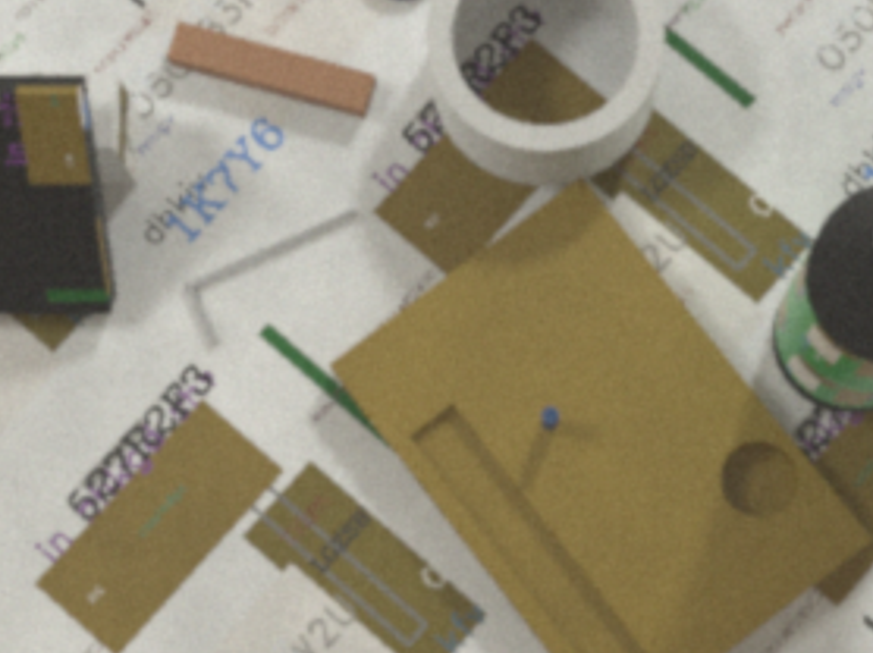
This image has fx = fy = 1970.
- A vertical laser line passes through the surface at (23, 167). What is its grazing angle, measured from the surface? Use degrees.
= 45
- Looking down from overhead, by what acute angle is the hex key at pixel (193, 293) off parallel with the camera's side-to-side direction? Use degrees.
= 25
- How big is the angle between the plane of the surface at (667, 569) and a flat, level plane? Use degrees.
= 0
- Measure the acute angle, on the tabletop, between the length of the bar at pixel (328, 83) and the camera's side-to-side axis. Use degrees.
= 16
